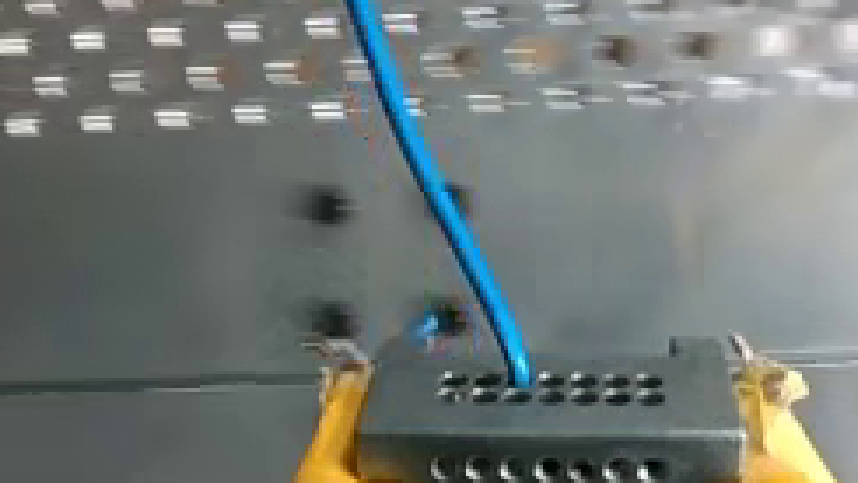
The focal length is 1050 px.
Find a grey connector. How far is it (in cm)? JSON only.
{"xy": [544, 439], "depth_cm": 11.9}
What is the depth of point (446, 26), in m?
0.260
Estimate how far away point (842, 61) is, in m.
0.257
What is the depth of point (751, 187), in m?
0.265
